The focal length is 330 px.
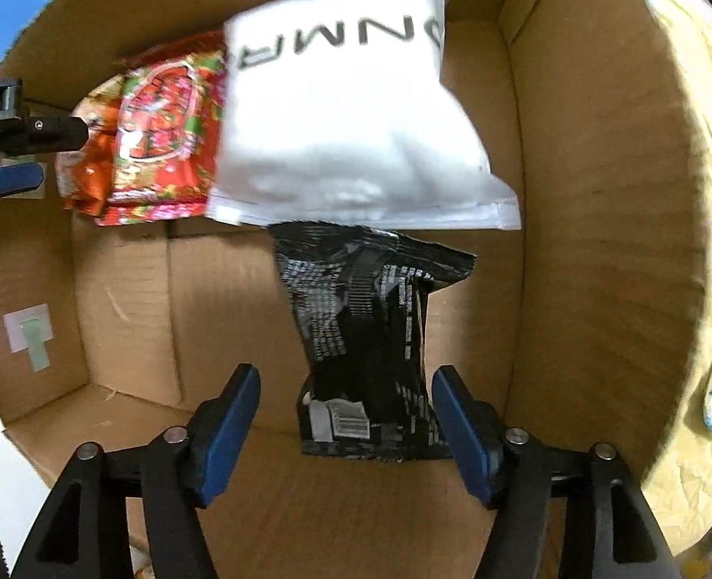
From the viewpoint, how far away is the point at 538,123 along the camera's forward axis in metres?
0.109

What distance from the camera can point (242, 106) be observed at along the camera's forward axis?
0.093 meters

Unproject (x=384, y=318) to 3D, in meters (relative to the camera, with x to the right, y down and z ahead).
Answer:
(0.010, 0.010, 0.115)

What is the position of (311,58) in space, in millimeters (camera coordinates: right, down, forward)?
(-13, -74, 84)

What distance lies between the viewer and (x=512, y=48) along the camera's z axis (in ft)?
0.375

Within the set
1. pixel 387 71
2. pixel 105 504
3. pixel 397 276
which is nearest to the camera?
pixel 105 504

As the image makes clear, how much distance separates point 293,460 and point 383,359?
82 millimetres

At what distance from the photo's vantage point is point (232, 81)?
92 millimetres

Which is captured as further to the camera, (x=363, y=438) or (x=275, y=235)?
(x=363, y=438)

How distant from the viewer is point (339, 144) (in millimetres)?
93

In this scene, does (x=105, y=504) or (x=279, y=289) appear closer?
(x=105, y=504)

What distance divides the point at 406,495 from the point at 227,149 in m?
0.164

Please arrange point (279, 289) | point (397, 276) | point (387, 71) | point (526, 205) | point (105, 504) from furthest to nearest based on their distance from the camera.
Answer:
point (279, 289)
point (526, 205)
point (397, 276)
point (387, 71)
point (105, 504)

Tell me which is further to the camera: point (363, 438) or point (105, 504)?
point (363, 438)

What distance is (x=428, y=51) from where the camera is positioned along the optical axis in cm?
7.8

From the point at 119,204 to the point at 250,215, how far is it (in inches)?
3.35

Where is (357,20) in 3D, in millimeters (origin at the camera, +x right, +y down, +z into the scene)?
(2, -87, 79)

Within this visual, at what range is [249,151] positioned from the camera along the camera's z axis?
99 millimetres

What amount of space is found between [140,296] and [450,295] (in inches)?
7.42

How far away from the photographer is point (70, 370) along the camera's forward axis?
0.184m

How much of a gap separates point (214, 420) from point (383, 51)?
11.7 cm

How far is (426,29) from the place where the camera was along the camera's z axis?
7.6cm
